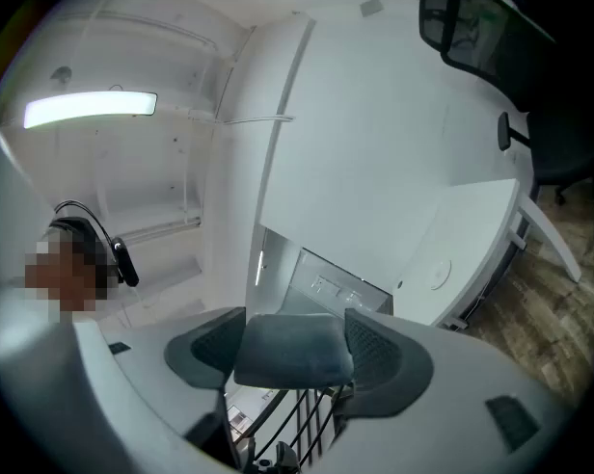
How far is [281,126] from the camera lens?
121.2 centimetres

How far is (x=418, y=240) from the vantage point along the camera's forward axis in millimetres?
902

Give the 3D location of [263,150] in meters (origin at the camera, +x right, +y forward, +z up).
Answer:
(-0.330, 1.317, 0.865)

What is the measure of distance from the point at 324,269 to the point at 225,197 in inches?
125.98

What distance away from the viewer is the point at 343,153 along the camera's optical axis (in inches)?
40.54

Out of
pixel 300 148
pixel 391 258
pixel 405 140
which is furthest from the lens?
pixel 300 148

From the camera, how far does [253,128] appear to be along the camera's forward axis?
130.7cm

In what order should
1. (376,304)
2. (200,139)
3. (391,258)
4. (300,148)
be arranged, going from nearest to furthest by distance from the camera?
(391,258) < (300,148) < (200,139) < (376,304)

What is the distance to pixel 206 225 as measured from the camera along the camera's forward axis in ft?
7.391

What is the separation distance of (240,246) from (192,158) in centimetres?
149.5

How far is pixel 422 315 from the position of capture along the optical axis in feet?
1.571

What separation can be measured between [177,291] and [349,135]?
4.192m

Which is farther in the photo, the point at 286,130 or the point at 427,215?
the point at 286,130

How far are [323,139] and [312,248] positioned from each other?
979 millimetres

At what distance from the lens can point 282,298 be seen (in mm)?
5381

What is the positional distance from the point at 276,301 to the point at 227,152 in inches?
206.08

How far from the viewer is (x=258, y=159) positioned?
1.376m

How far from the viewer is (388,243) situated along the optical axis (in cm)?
103.5

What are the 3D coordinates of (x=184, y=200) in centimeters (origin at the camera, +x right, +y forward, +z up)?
(-162.3, 176.8, 52.9)

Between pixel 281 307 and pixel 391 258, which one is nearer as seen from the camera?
pixel 391 258

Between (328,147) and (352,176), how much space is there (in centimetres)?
31.5

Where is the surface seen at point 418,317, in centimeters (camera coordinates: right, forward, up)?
(55.4, 49.7, -36.3)

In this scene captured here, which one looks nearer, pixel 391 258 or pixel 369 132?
pixel 369 132
